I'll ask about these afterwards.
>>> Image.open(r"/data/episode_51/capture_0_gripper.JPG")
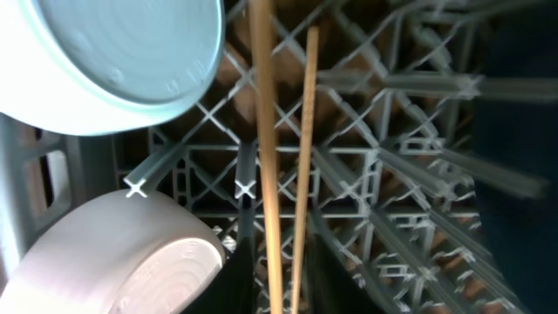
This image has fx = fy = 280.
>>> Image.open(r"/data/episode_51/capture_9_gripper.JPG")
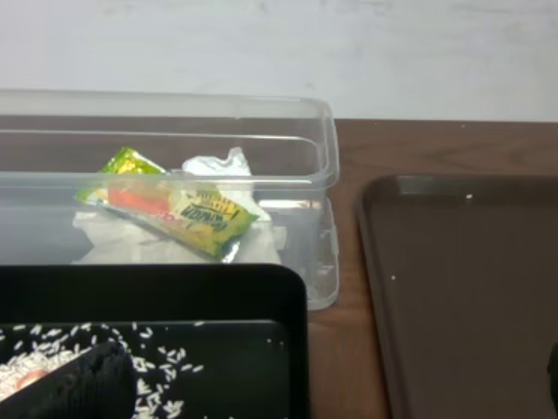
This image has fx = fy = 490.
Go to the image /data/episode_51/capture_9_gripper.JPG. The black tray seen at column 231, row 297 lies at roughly 0.323 metres from the camera.
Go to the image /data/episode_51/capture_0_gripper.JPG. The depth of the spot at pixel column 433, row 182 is 0.155 metres.
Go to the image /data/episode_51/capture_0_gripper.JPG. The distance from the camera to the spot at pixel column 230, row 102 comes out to 0.211 metres.
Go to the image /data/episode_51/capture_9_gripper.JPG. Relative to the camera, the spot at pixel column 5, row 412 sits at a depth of 0.072 metres.
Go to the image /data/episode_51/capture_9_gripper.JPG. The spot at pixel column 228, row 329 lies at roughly 0.324 metres from the camera.
